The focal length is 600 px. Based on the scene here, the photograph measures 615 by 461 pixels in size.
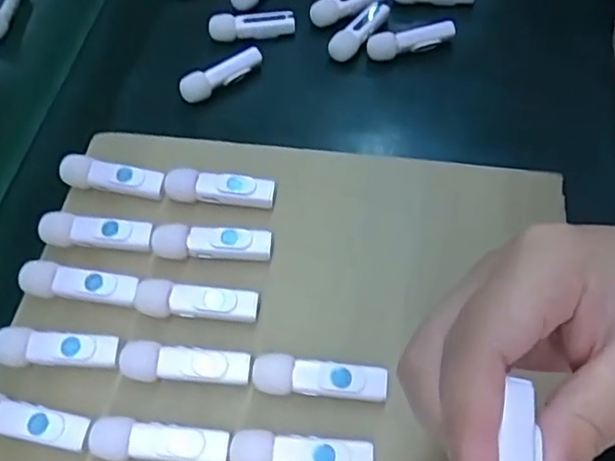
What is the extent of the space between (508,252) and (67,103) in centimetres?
36.5

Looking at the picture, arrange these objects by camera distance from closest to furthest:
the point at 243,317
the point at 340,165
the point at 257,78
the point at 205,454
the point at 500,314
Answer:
the point at 500,314
the point at 205,454
the point at 243,317
the point at 340,165
the point at 257,78

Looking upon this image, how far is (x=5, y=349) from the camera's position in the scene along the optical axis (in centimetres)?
30.5

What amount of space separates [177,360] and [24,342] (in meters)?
0.080

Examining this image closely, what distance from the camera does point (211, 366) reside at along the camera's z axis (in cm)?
29.6

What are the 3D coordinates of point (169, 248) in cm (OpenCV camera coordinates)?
(-7.7, 1.0, 33.7)

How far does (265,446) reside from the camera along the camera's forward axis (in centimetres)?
27.6

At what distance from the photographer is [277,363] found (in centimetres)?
29.6

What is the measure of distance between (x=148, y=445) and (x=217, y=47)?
1.016 ft

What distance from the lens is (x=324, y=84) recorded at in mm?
460

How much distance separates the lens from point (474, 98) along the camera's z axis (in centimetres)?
46.1

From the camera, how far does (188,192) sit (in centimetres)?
35.6

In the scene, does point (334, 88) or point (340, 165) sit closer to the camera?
point (340, 165)

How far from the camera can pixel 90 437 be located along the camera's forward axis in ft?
0.923

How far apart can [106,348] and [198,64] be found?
24.8 cm

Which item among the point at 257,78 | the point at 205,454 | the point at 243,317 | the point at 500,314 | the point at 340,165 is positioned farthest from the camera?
the point at 257,78

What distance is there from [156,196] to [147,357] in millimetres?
104

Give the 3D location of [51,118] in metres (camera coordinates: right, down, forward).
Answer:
(-0.186, -0.081, 0.438)

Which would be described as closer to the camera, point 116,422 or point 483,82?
point 116,422

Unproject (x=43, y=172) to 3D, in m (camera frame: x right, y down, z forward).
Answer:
(-0.182, -0.040, 0.416)

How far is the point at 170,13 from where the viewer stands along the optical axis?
491 mm

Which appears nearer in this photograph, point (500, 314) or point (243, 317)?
point (500, 314)

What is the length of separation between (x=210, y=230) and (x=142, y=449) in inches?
4.67
